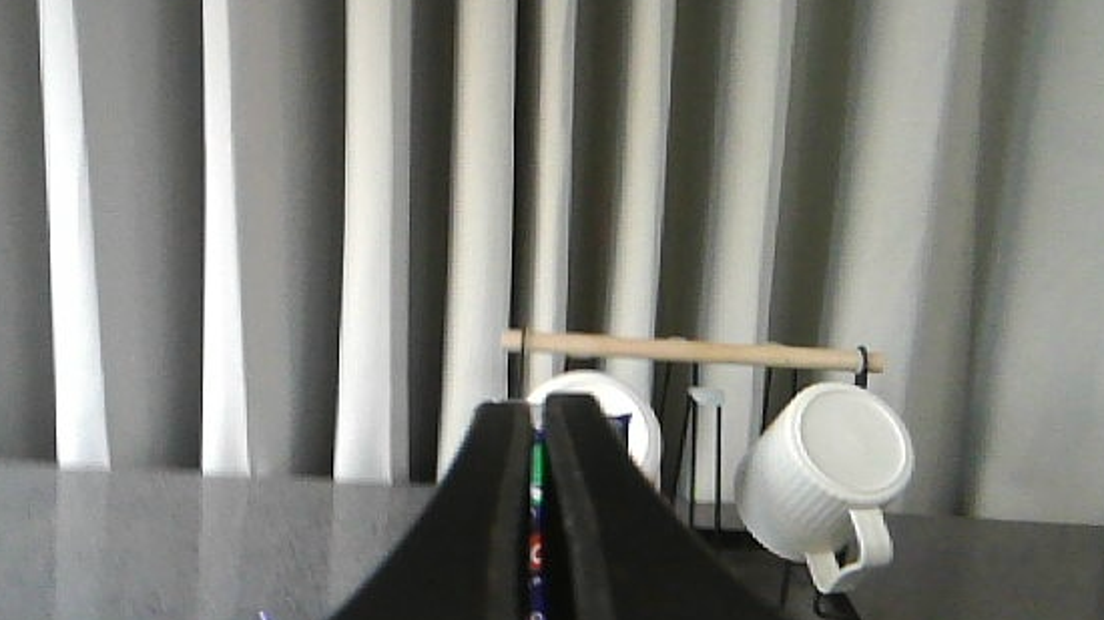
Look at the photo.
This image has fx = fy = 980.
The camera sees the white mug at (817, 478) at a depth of 56 cm.
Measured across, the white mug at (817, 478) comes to 12 cm.
